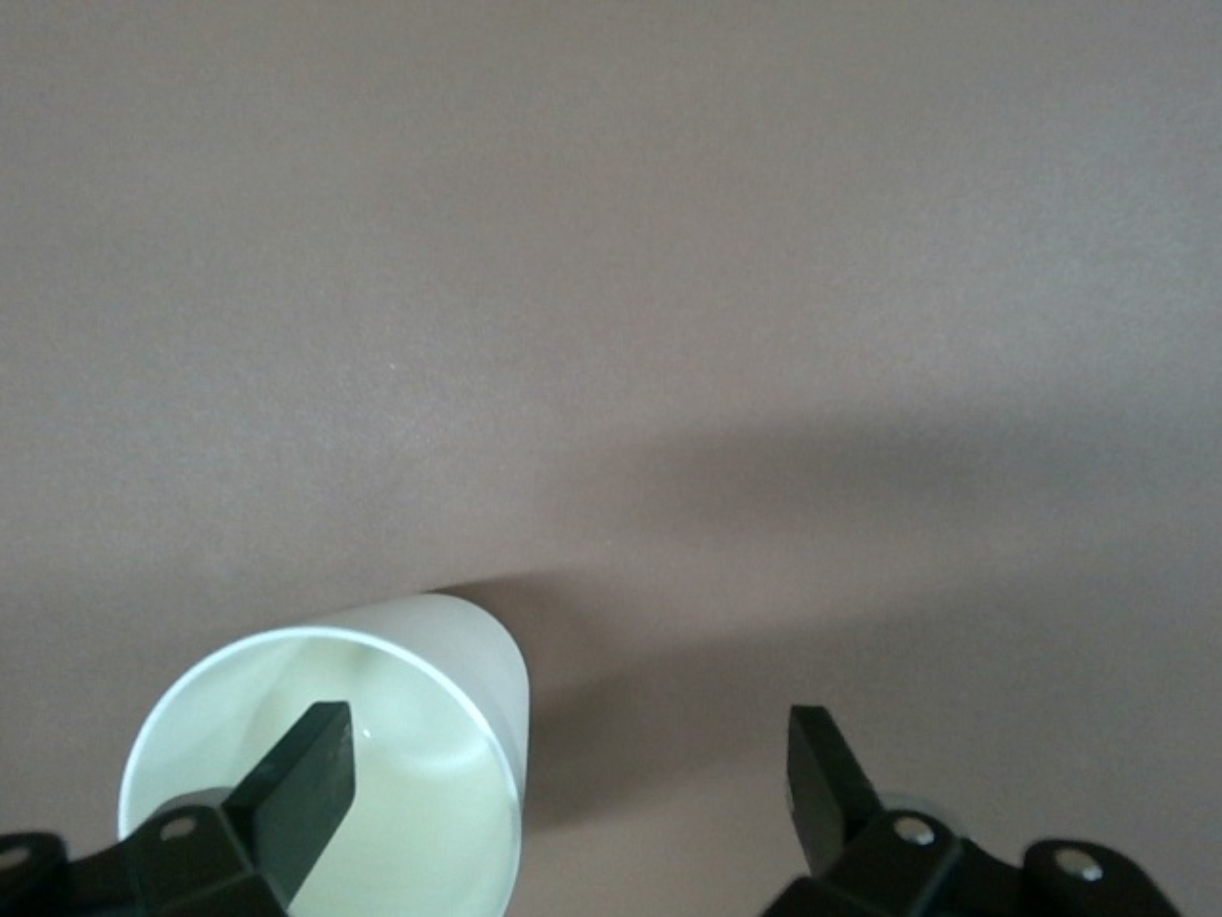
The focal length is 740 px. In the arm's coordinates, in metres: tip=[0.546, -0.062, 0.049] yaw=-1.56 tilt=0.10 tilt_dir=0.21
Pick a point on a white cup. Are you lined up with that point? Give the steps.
White cup: pixel (426, 667)
Where the gripper would land: (586, 677)
Offset right in the picture ≈ -0.025 m
Offset up in the picture ≈ 0.025 m
Picture right, in the arm's axes = (cos(yaw), sin(yaw)) = (cos(-1.56), sin(-1.56)) = (0.011, -1.000)
Picture up, in the arm's axes = (-sin(yaw), cos(yaw)) = (1.000, 0.011)
Move = offset right × picture right + offset up × picture up = -0.025 × (0.011, -1.000) + 0.025 × (1.000, 0.011) = (0.025, 0.025) m
New position = tip + move = (0.546, -0.062) + (0.025, 0.025) = (0.571, -0.037) m
Length of the move = √(0.025² + 0.025²) = 0.035 m
Lined up (within 0.02 m)? 0.035 ≥ 0.02, so no
